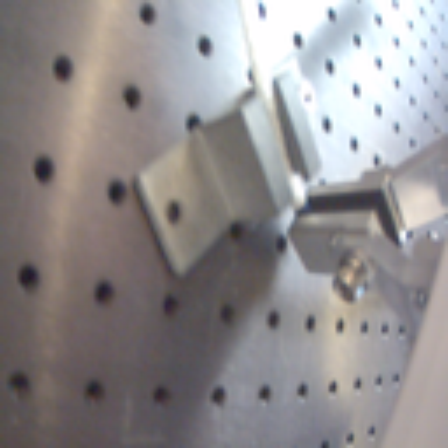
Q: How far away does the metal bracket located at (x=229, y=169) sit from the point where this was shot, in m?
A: 0.124 m
